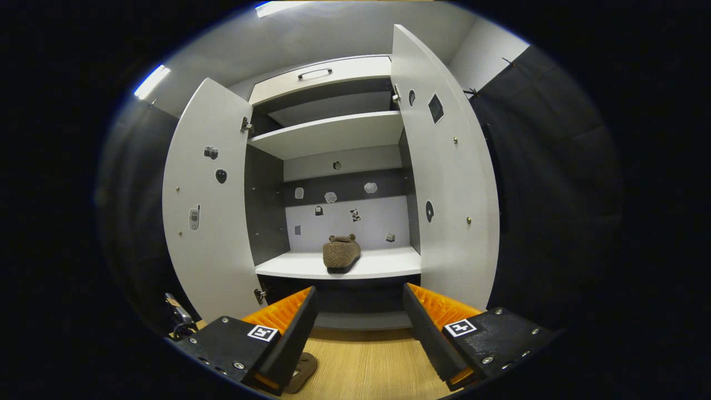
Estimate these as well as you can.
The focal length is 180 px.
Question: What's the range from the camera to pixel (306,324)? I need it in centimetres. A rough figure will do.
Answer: 10 centimetres.

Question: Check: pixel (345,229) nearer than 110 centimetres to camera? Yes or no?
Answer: Yes.

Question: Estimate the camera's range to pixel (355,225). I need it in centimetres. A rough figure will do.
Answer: 74 centimetres.

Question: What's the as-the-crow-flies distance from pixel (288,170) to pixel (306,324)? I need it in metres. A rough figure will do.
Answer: 0.79 metres.

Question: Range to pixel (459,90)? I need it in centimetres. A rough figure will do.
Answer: 14 centimetres.

